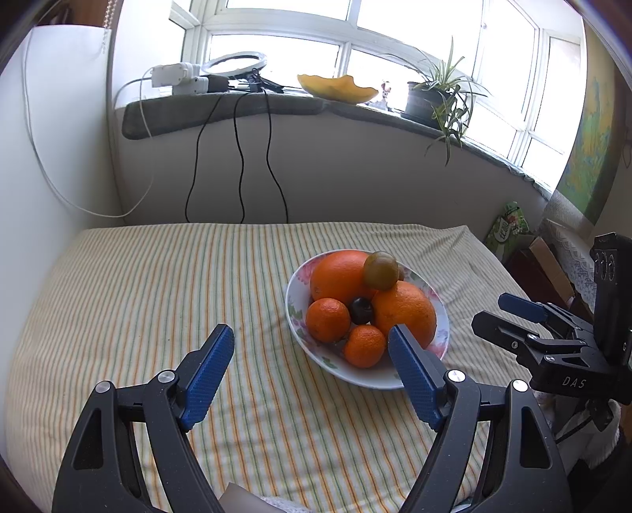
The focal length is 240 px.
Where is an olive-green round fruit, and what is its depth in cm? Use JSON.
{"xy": [380, 268], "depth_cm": 20.1}
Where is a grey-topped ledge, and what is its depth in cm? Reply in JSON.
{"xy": [168, 115], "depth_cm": 34.9}
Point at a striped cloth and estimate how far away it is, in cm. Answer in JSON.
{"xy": [132, 298], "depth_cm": 22.4}
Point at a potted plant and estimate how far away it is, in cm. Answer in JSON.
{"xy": [439, 102], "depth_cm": 41.2}
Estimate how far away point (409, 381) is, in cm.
8.2
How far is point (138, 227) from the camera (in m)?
0.32
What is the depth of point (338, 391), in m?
0.19
